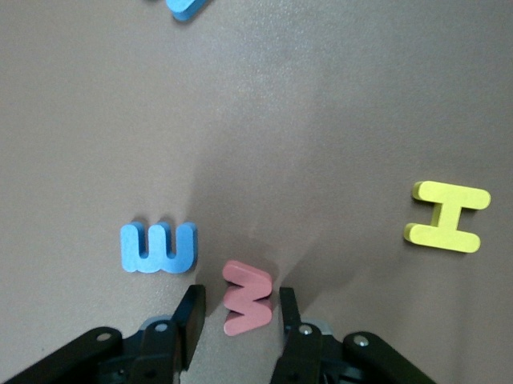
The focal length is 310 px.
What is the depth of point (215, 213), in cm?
15.5
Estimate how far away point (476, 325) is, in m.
0.151
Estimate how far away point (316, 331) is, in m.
0.115
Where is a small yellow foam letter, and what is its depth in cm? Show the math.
Pixel: (450, 198)
Endpoints: (441, 247), (452, 185)
Size in pixels = √((452 − 441)² + (247 − 185)²) = 63 px
Actual size ≈ 2.9 cm
Depth = focal length × actual size ÷ size in pixels = 310 × 2.9 ÷ 63 = 14.3 cm
